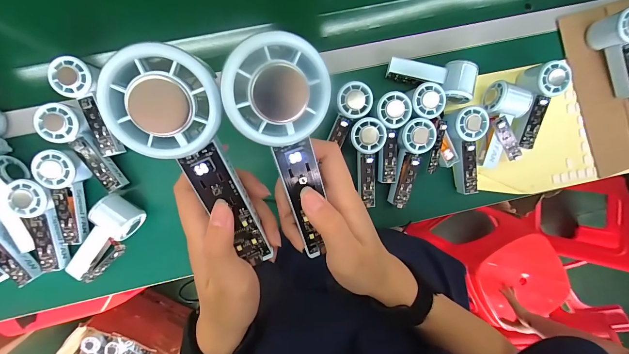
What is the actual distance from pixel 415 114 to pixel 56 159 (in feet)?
1.833

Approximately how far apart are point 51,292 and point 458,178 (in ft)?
2.542

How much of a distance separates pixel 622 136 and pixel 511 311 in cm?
50.2

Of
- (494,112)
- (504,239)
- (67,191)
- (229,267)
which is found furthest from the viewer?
(504,239)

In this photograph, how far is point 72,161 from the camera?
0.437 metres

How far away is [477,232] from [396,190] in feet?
3.144

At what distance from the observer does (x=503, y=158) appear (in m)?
0.527

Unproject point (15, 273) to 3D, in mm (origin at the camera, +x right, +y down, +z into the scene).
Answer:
(-472, 152, 454)

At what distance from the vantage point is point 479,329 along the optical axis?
0.958 ft

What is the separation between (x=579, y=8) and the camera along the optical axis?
0.524 m

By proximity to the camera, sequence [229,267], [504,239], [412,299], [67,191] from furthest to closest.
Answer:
[504,239] > [67,191] > [412,299] > [229,267]

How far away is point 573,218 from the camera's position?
4.157ft

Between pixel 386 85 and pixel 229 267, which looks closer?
pixel 229 267

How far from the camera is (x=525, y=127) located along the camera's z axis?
50.6 centimetres

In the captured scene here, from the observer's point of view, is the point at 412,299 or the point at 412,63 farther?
the point at 412,63

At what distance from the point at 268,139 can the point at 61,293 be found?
626mm

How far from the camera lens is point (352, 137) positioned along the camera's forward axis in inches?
18.50

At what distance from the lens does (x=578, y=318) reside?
0.886 meters

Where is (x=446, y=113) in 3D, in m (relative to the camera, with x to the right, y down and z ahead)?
(0.245, -0.118, 0.535)

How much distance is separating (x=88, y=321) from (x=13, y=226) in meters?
0.642

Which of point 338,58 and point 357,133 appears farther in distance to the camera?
point 338,58

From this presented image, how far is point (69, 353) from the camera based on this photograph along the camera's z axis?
3.107 ft

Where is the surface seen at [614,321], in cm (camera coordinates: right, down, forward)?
(112.9, 54.4, 108.3)
